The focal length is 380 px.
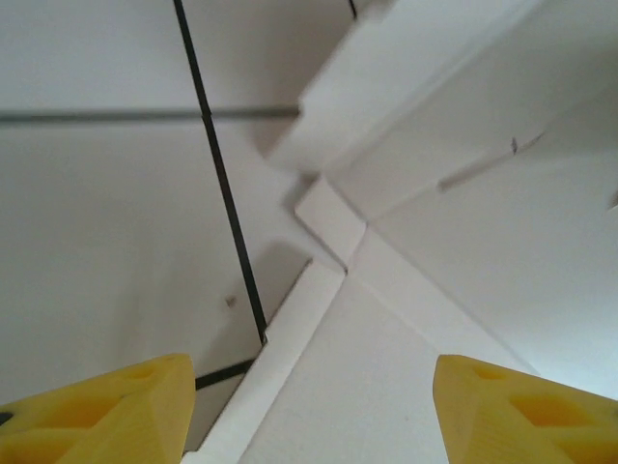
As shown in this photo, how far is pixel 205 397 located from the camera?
0.129 m

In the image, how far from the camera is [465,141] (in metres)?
0.126

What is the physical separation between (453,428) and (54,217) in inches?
5.15

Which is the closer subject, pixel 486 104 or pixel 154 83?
pixel 486 104

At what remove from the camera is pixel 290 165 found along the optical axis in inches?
6.66

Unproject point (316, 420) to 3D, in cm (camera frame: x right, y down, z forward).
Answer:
(0.3, 7.1, 14.4)

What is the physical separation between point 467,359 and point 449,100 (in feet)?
0.250

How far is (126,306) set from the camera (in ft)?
0.414

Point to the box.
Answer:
[435,251]

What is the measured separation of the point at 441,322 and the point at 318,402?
0.075 m

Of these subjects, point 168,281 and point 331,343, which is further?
point 331,343

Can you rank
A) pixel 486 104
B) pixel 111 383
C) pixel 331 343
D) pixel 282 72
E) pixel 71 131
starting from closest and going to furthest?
pixel 111 383 → pixel 486 104 → pixel 71 131 → pixel 331 343 → pixel 282 72

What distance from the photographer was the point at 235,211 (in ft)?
0.500

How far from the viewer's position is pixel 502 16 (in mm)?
92

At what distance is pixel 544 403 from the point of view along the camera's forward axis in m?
0.070

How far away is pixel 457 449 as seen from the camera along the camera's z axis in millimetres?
80

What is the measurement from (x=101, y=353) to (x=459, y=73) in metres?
0.137

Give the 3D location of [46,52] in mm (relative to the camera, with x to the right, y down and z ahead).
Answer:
(-94, -65, 136)
